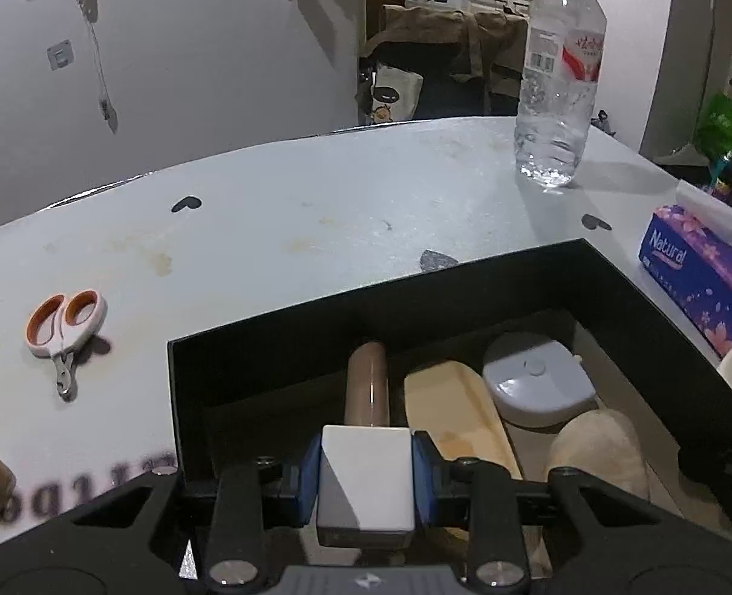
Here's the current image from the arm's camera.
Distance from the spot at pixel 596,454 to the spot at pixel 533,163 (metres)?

0.307 m.

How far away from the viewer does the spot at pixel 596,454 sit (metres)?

0.158 m.

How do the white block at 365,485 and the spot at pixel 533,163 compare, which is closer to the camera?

The white block at 365,485.

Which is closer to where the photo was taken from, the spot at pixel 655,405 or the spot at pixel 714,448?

The spot at pixel 714,448.

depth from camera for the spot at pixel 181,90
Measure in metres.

0.862 m.

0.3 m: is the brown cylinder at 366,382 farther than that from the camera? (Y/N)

N.

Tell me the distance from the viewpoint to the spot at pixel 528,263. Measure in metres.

0.202 m.

